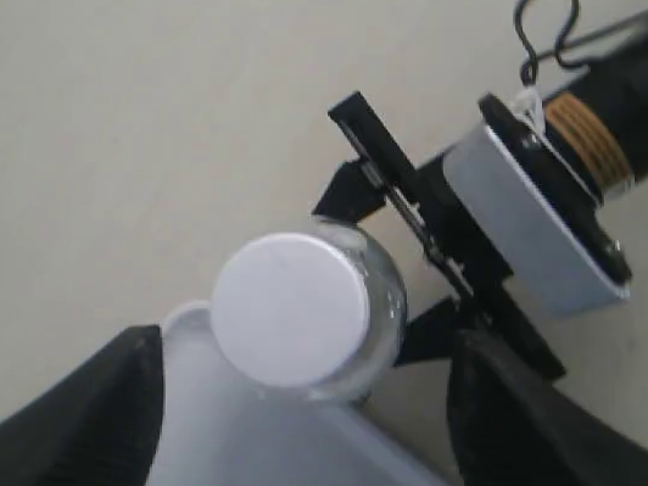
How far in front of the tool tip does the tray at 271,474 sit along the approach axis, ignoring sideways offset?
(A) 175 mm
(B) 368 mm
A
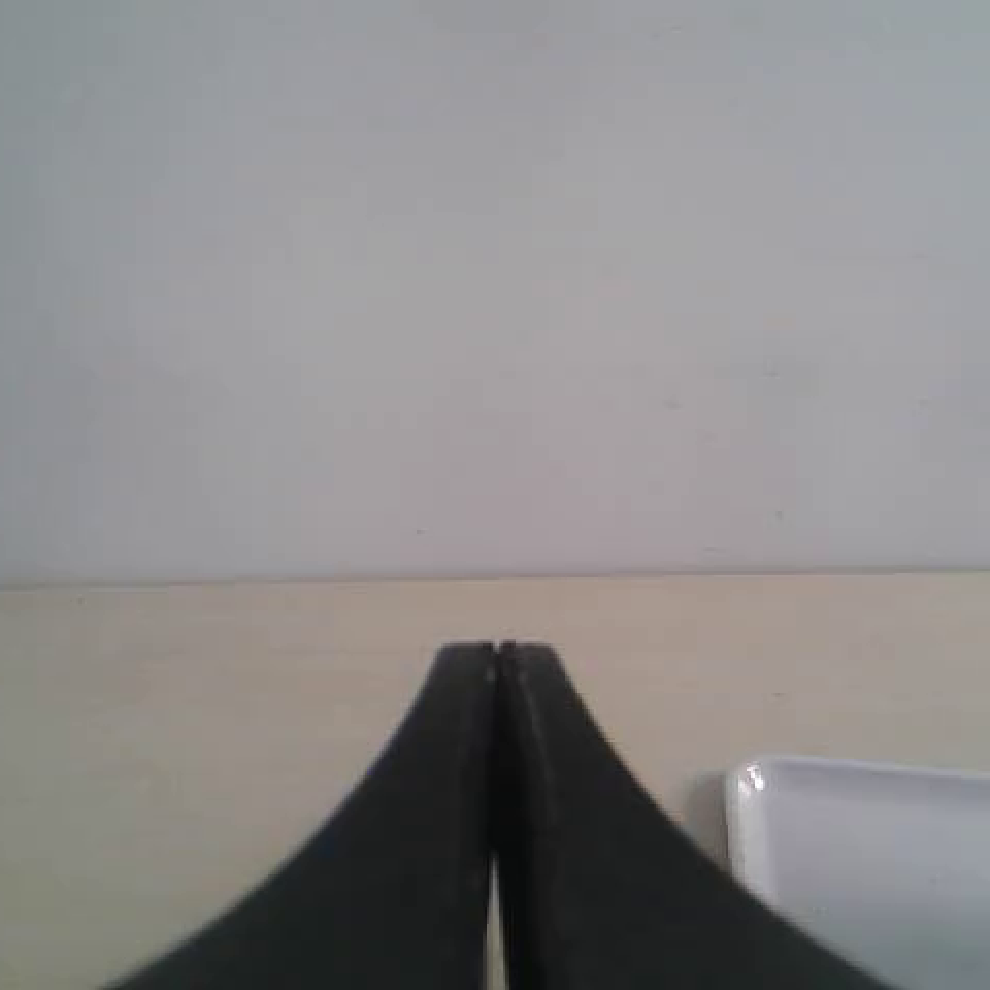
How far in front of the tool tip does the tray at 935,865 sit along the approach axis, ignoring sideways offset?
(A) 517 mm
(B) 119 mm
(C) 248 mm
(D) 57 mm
C
